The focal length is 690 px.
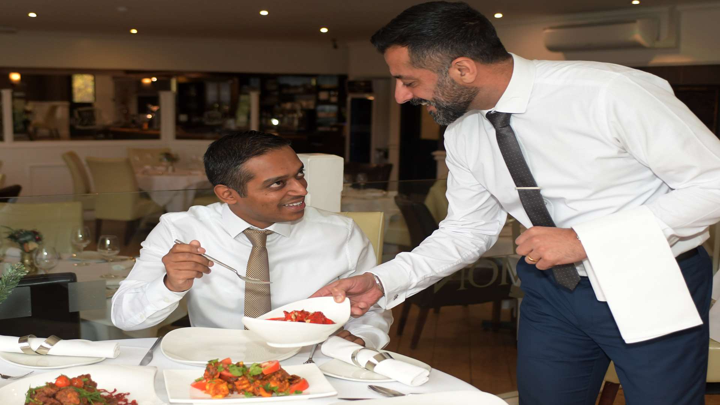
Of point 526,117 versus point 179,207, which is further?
point 179,207

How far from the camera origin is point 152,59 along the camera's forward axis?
1076 cm

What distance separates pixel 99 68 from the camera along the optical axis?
10500mm

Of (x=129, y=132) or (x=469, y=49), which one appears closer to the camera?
(x=469, y=49)

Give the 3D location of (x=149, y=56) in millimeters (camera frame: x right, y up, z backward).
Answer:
(-3262, 2273, -10727)

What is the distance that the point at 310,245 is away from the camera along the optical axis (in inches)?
77.4

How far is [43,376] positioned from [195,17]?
7.47 metres

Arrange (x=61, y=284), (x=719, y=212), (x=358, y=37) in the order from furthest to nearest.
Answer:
(x=358, y=37) → (x=61, y=284) → (x=719, y=212)

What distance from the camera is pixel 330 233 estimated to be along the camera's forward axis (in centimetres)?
199

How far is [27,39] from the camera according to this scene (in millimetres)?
9922

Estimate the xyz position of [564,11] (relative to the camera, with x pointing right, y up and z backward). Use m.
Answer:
(2.26, 2.12, -7.64)

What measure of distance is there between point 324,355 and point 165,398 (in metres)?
0.38

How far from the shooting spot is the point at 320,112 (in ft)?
40.7

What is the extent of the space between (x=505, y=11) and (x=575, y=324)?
6.69 meters

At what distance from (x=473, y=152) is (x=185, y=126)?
11143 mm

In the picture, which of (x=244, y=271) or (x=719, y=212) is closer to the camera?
(x=719, y=212)

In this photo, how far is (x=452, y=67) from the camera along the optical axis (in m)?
1.47

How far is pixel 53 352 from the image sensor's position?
4.55 ft

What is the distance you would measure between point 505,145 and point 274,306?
79cm

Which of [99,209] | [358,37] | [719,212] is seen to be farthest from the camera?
[358,37]

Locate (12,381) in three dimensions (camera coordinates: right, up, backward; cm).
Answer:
(-63, -33, -126)

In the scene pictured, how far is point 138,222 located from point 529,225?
79.0 inches

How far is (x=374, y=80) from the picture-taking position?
11.6 metres
